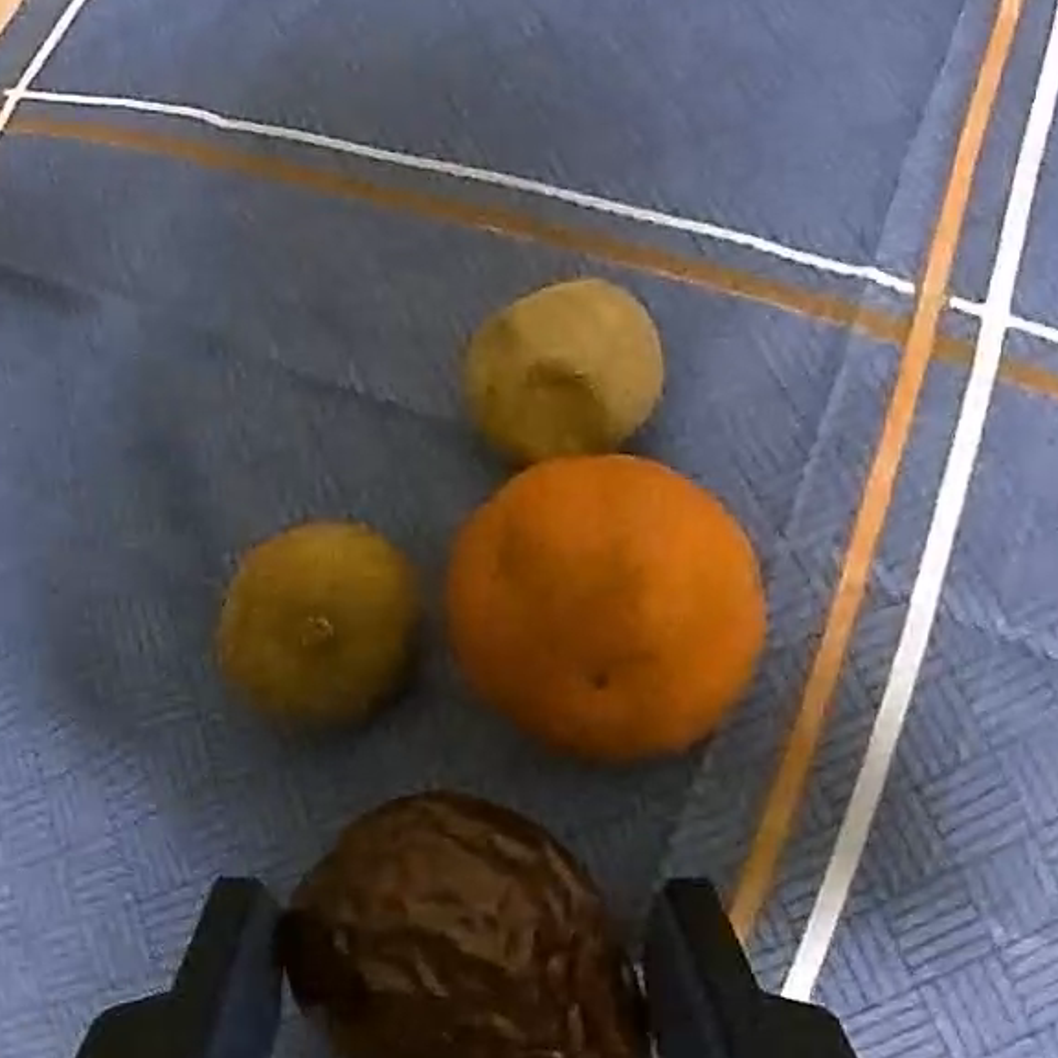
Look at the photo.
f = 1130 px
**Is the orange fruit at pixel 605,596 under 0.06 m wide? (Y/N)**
Y

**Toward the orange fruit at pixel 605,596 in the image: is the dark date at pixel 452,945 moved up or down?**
up

